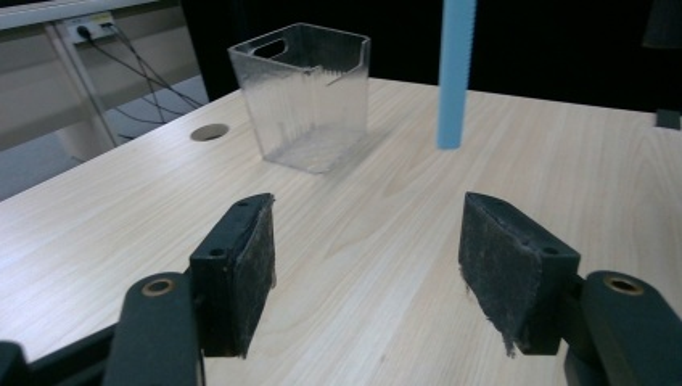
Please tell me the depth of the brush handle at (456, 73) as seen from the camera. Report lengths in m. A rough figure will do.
0.16 meters

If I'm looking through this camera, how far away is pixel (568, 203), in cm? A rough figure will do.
29 centimeters

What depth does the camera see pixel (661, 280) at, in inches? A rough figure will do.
9 inches

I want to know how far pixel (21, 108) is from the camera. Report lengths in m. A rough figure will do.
1.22 meters

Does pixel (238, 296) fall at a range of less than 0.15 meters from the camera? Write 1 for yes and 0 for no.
1

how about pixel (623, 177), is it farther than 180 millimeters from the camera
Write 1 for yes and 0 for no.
1

